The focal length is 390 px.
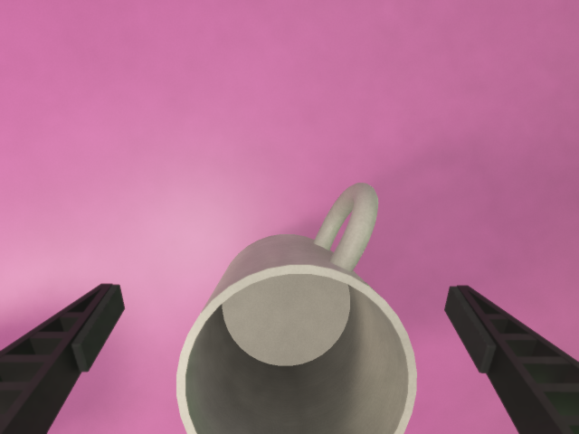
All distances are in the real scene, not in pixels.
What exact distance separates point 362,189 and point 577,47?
18.9 centimetres

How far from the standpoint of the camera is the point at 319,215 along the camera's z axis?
0.237 metres

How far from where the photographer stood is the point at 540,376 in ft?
0.308

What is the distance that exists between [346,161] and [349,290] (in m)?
0.078

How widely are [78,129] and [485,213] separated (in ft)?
0.822

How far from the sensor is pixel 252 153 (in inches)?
9.17

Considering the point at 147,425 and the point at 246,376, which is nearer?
the point at 246,376

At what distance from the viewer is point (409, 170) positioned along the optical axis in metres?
0.238

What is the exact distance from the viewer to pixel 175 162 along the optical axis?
0.758 ft

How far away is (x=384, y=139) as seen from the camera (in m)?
0.236

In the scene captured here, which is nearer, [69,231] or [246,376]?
[246,376]

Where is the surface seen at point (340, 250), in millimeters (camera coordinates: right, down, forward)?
(20, 13, 148)

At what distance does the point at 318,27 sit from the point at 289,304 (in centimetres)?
16.6

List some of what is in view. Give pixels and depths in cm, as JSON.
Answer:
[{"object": "mug", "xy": [299, 339], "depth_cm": 23.7}]

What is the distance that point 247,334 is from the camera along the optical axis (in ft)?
0.771

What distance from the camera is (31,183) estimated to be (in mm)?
228

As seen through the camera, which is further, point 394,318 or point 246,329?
point 246,329

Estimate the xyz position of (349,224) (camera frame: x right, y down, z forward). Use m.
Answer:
(0.023, 0.003, 0.150)
